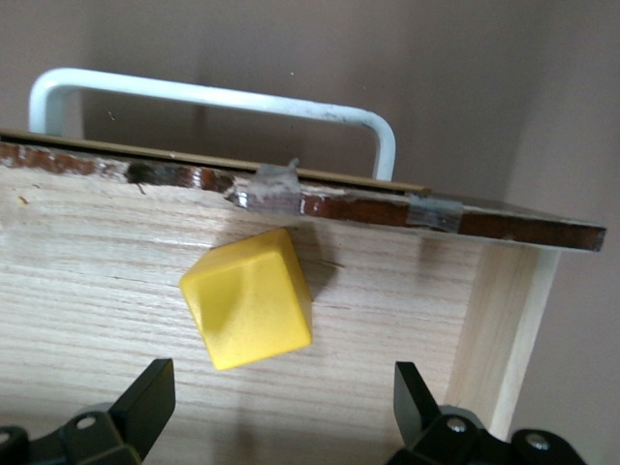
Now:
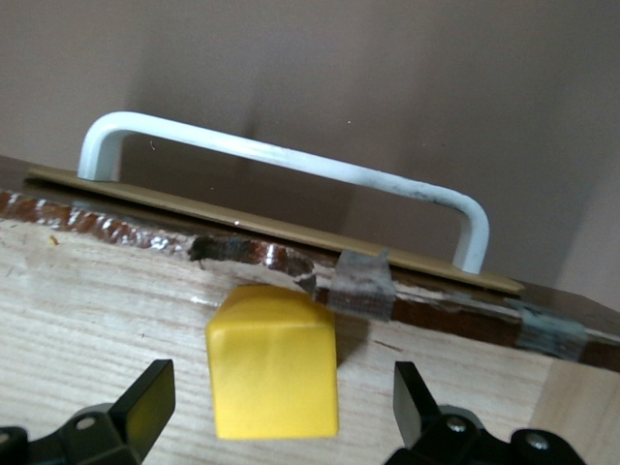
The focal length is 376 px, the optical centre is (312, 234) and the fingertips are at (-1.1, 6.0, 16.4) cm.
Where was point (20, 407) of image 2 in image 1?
[18, 353]
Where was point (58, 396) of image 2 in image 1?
[49, 341]
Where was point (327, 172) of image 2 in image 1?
[248, 104]
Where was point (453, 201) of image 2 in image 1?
[360, 118]
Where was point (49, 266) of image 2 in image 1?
[23, 224]
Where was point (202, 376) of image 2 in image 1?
[174, 308]
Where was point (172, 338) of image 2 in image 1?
[142, 277]
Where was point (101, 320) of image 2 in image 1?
[76, 268]
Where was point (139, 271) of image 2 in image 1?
[103, 220]
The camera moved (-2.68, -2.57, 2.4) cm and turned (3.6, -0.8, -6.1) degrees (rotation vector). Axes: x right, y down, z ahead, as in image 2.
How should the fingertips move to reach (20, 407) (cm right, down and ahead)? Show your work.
Same point in image 1: (18, 353)
Lens distortion: small
Without the rotation = (18, 353) rotated by (-3.6, 0.8, 6.1) degrees = (9, 346)
Disparity in y = 346 − 407 = -61 px
Pixels from centre = 346 − 234 = 112 px
Depth = (focal length × move down − pixels from centre × move ahead) ÷ disparity = (376 × (-2.57) − 112 × 2.4) ÷ (-61) = (-966.32 − 268.8) ÷ (-61) = -1235.12 ÷ (-61) = 20.2 cm
Right of the camera ≈ -15.8 cm
Down from the camera ≈ 9.5 cm
From the fingertips = (right, down, depth) − fingertips = (-15.8, 9.5, 20.2) − (-1.1, 6.0, 16.4) = (-14.7, 3.5, 3.8) cm
Between the fingers? no
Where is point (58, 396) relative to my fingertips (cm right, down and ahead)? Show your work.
Same point in image 1: (49, 341)
Lens distortion: small
Without the rotation = (49, 341) rotated by (-3.6, 0.8, 6.1) degrees = (41, 337)
Disparity in y = 337 − 396 = -59 px
Pixels from centre = 337 − 234 = 103 px
Depth = (focal length × move down − pixels from centre × move ahead) ÷ disparity = (376 × (-2.57) − 103 × 2.4) ÷ (-59) = (-966.32 − 247.2) ÷ (-59) = -1213.52 ÷ (-59) = 20.6 cm
Right of the camera ≈ -14.1 cm
Down from the camera ≈ 9.0 cm
From the fingertips = (right, down, depth) − fingertips = (-14.1, 9.0, 20.6) − (-1.1, 6.0, 16.4) = (-13.0, 3.0, 4.2) cm
Between the fingers? no
